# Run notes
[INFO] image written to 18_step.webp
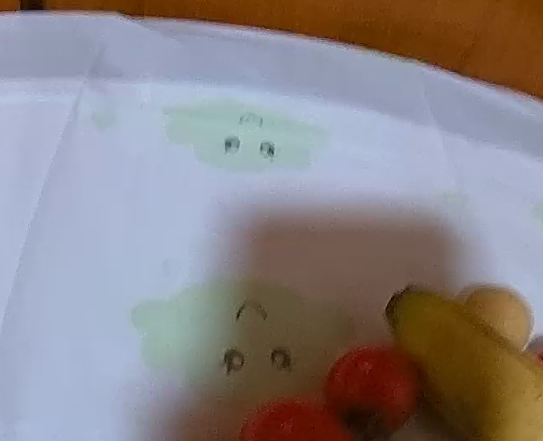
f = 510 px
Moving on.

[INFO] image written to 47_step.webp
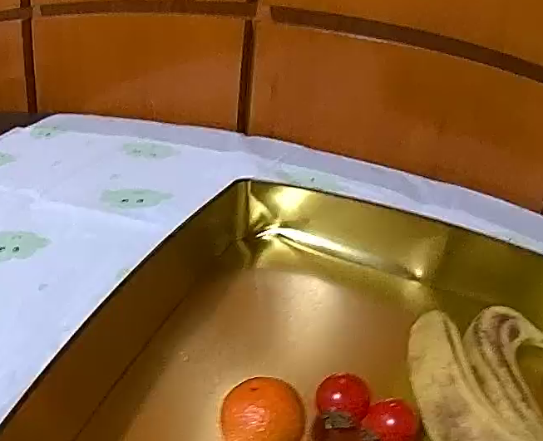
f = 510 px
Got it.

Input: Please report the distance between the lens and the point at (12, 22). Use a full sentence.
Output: The distance from the camera to the point at (12, 22) is 28.1 in.
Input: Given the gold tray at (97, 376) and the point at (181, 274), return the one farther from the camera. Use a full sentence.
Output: Of the gold tray at (97, 376) and the point at (181, 274), the more distant from the viewpoint is the point at (181, 274).
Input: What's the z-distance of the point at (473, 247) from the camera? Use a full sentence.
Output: In this image, the depth of the point at (473, 247) is roughly 13.6 in.
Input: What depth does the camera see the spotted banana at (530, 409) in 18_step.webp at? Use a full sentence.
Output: Looking through the camera, the spotted banana at (530, 409) in 18_step.webp is about 5.0 in away.
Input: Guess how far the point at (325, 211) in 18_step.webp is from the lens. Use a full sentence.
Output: Seen from the camera, the point at (325, 211) in 18_step.webp lies at a depth of 7.7 in.
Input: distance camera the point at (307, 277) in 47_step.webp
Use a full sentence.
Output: The photo places the point at (307, 277) in 47_step.webp at a depth of 14.2 in.
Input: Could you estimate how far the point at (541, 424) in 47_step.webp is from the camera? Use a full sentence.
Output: The distance from the camera to the point at (541, 424) in 47_step.webp is 8.7 in.
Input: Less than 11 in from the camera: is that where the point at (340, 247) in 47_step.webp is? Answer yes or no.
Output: No.
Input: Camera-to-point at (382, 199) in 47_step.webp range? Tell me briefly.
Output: The point at (382, 199) in 47_step.webp sits 19.3 in from the camera.
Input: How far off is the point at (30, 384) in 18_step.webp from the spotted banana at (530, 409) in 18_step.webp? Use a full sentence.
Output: distance from the spotted banana at (530, 409) in 18_step.webp to the point at (30, 384) in 18_step.webp is roughly 5.6 in
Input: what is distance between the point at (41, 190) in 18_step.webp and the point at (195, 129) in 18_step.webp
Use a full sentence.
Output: As the crow flies, the point at (41, 190) in 18_step.webp to the point at (195, 129) in 18_step.webp is 2.7 in.
